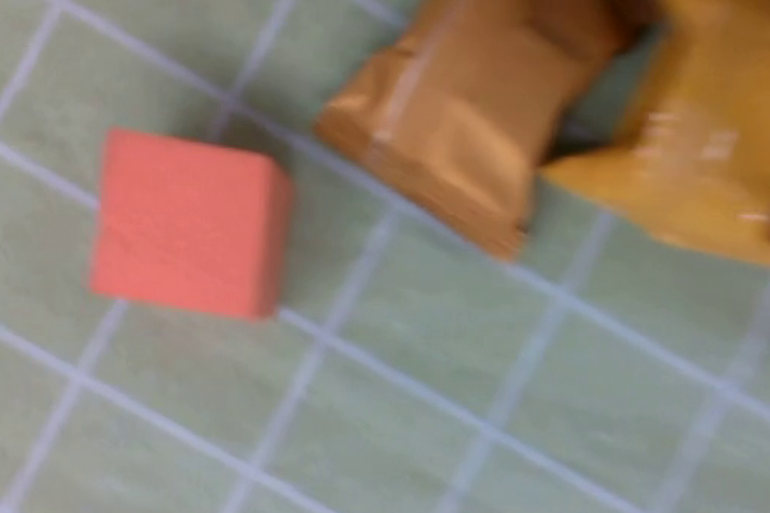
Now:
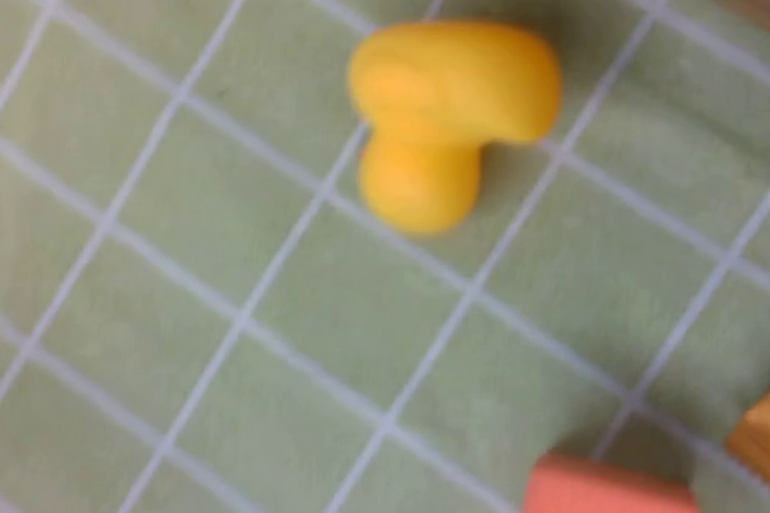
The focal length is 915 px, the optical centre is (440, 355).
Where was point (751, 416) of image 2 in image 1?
[334, 105]
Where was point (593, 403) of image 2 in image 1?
[193, 107]
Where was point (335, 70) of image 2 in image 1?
out of view
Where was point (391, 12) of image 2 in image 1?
out of view
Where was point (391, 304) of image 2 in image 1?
out of view
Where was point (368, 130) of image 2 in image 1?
out of view
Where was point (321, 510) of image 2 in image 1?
out of view
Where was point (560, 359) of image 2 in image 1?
[157, 65]
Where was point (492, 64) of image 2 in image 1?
out of view
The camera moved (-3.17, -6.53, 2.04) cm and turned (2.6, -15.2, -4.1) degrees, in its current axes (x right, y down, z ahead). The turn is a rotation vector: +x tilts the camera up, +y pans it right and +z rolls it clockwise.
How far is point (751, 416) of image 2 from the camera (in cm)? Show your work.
Same point in image 1: (334, 105)
Lens distortion: small
With the camera's turn undone = (334, 105) rotated by (-2.6, 15.2, 4.1) degrees = (595, 150)
Parallax in y = 150 - 416 = -266 px
Pixels from centre = 150 - 355 = -205 px
Depth = (focal length * move down - pixels from centre * move ahead) / parallax = (915 * (-6.53) - (-205) * 2.04) / (-266) = (-5974.95 - (-418.2)) / (-266) = -5556.75 / (-266) = 20.9 cm
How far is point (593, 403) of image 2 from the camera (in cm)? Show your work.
Same point in image 1: (193, 107)
Lens distortion: small
With the camera's turn undone = (193, 107) rotated by (-2.6, 15.2, 4.1) degrees = (459, 151)
Parallax in y = 151 - 403 = -252 px
Pixels from centre = 151 - 355 = -204 px
Depth = (focal length * move down - pixels from centre * move ahead) / parallax = (915 * (-6.53) - (-204) * 2.04) / (-252) = (-5974.95 - (-416.16)) / (-252) = -5558.79 / (-252) = 22.1 cm
